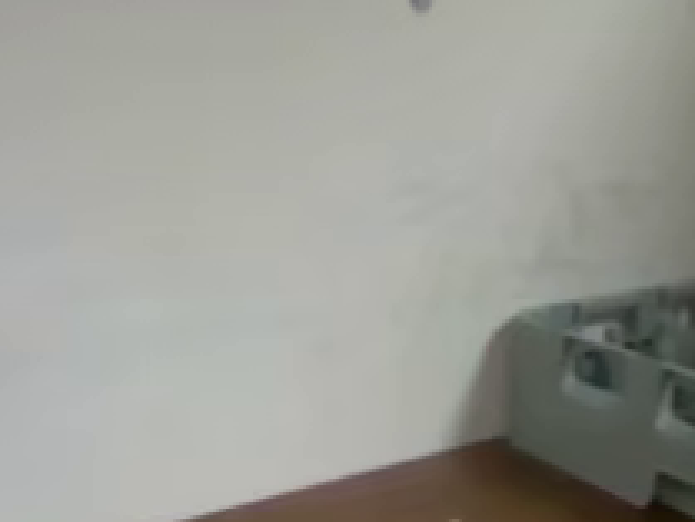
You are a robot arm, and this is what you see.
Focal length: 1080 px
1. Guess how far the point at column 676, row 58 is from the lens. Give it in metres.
0.880 m
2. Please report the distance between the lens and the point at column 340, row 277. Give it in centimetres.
74.1 cm
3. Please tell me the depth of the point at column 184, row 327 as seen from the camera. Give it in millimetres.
687 mm
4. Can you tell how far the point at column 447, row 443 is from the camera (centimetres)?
81.5 cm
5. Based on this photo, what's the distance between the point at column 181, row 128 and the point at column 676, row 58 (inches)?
17.2 in
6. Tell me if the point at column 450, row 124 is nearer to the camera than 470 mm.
No
